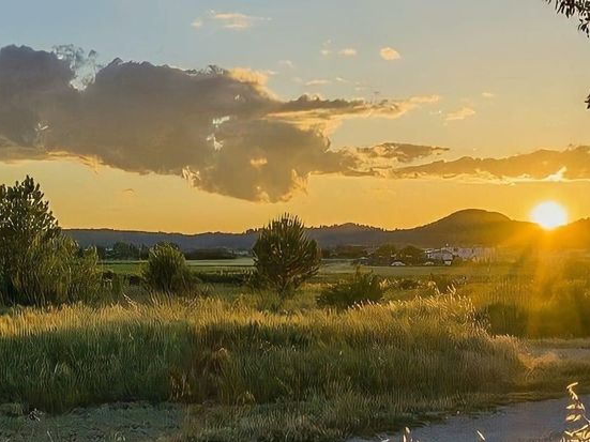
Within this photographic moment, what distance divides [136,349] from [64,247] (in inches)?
745

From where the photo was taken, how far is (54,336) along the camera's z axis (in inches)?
624

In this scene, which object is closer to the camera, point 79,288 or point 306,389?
point 306,389

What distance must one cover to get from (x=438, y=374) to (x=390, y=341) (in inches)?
69.1

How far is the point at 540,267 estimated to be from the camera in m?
48.3

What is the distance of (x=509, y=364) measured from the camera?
17396 mm

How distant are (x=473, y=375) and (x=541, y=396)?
1.38 m

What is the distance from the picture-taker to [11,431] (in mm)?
11895

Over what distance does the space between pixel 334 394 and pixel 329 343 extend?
10.8ft

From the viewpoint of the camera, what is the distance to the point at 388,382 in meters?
15.2

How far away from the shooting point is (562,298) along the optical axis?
32.3 m

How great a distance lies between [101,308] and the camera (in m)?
19.5

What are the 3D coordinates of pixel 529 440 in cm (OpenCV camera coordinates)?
(269, 252, 1110)

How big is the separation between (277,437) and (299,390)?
3.33 m

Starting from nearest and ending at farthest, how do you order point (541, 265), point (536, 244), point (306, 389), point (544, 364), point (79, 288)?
point (306, 389) → point (544, 364) → point (79, 288) → point (541, 265) → point (536, 244)

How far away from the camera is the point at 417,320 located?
19389 mm

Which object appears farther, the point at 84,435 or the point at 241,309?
the point at 241,309

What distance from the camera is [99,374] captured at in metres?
14.6

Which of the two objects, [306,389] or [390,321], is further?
[390,321]

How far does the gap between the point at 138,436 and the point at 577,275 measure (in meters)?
42.7

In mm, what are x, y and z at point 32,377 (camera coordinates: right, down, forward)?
(-3916, 2335, 14253)

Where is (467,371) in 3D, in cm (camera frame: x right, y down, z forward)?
(286, 251, 1606)

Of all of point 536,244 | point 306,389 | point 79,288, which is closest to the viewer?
point 306,389
